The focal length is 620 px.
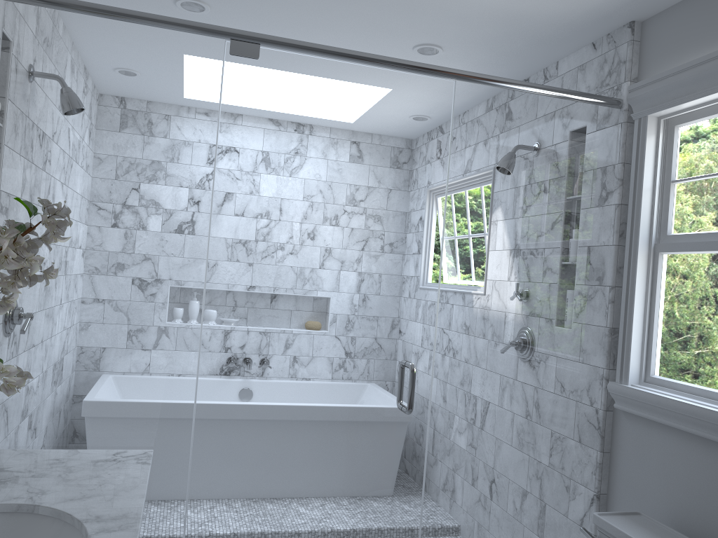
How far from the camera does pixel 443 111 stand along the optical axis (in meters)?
7.02

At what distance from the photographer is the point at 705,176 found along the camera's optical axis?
2174 mm

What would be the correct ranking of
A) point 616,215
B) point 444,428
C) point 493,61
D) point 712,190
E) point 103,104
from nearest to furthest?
point 616,215, point 493,61, point 444,428, point 103,104, point 712,190

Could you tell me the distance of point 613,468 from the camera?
2.40m

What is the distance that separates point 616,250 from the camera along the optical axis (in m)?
2.43

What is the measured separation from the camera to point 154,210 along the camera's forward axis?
6.46 meters

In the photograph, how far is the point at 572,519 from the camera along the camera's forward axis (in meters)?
4.63

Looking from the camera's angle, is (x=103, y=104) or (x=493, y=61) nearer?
(x=493, y=61)

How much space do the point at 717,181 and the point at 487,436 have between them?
36.1ft

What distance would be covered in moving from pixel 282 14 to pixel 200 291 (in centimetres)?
403

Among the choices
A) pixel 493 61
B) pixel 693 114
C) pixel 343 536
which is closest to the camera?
pixel 693 114

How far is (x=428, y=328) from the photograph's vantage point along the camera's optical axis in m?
6.10

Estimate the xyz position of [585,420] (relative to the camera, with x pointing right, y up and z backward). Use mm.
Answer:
(1784, -1194, -4890)

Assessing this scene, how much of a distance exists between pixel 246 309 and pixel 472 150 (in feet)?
9.66

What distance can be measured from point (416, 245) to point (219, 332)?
90.2 inches

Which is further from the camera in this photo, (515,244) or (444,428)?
(515,244)

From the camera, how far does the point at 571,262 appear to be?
5.60 metres

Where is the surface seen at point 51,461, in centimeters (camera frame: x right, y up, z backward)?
(-85, -53, -172)

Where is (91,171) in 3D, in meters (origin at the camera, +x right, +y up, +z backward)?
(-2.80, 1.02, -6.52)

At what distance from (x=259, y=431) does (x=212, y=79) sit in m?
4.09

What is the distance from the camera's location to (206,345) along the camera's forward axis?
19.4 feet

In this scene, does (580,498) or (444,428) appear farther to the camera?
(444,428)

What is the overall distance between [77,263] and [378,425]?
127 inches
